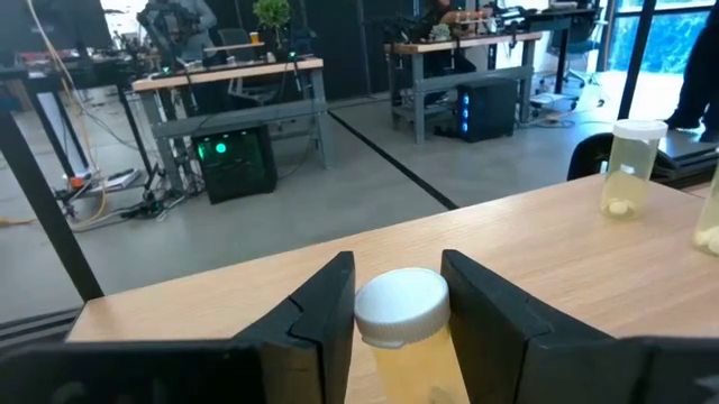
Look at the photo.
(1) please estimate depth for the white cap seen at (401, 305)
Solution: It's roughly 0.09 m from the lens.
(2) For this image, determine the depth of the surface at (525, 301).
Solution: Estimated at 0.07 m.
(3) Find the depth of the surface at (426, 134).
Solution: Depth: 3.62 m.
(4) Next: the surface at (60, 320) or the surface at (147, 246), which is closer to the camera?
Solution: The surface at (60, 320) is closer.
(5) How far off is the surface at (346, 119) from whoever took this picture?
Solution: 4.45 m, roughly.
(6) How far is the white cap seen at (401, 305) from the surface at (525, 301)?
Solution: Straight line: 0.03 m.
(7) Checking: how far is the surface at (521, 43) from my camera right now?
Solution: Its depth is about 3.47 m.
(8) Estimate the distance from the camera to the surface at (430, 209).
Solution: I'd say 2.20 m.
